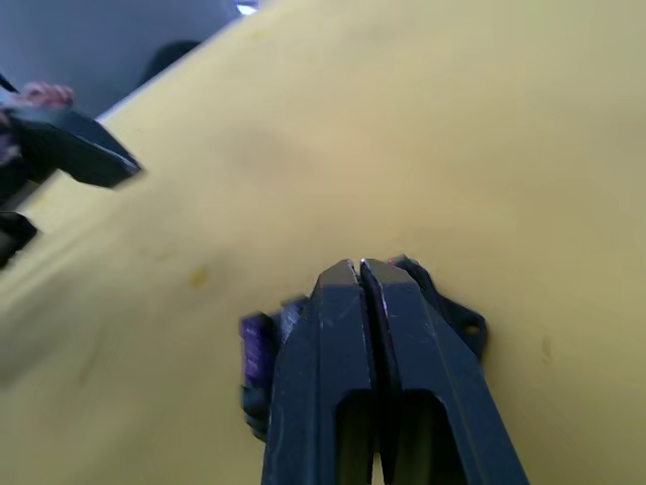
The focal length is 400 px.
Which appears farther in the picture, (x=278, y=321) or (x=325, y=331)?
(x=278, y=321)

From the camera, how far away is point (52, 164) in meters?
0.147

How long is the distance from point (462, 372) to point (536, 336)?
0.222 feet

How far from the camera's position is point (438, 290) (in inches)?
5.25

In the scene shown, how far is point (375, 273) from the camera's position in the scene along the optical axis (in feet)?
0.269

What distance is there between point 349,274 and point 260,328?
51 millimetres

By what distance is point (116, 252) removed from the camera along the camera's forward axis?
0.234 meters

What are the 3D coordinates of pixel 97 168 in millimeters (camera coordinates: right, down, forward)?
(-79, -25, 135)

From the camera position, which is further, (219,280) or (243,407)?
(219,280)

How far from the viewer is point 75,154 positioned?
0.440 ft

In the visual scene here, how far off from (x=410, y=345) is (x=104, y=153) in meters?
0.115

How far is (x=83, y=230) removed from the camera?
0.267m

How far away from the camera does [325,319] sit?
68 millimetres

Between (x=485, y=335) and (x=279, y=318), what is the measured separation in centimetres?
6.3

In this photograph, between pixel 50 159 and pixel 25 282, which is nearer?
pixel 50 159

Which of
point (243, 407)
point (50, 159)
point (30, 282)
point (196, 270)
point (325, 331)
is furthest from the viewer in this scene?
point (30, 282)

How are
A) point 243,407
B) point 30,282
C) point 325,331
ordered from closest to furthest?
1. point 325,331
2. point 243,407
3. point 30,282

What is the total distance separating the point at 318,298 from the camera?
2.91 inches

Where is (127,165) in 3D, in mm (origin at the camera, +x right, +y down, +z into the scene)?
(-64, -24, 127)

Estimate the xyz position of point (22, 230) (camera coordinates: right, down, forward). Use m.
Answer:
(-0.124, -0.004, 0.159)

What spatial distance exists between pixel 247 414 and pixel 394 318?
0.227ft

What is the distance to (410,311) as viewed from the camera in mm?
69

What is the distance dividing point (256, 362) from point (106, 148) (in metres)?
0.083
